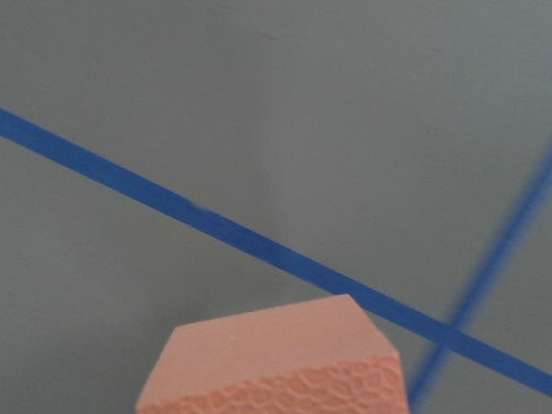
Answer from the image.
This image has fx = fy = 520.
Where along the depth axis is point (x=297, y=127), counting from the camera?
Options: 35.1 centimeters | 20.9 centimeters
20.9 centimeters
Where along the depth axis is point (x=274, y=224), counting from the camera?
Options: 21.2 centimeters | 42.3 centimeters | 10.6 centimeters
21.2 centimeters
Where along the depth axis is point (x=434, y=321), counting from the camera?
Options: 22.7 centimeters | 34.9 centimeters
22.7 centimeters
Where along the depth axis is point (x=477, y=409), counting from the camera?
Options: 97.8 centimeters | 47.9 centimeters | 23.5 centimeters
23.5 centimeters
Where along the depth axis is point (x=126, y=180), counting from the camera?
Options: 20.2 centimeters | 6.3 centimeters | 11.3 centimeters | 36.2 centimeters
20.2 centimeters
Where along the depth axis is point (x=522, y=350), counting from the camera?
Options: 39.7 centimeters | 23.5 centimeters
23.5 centimeters
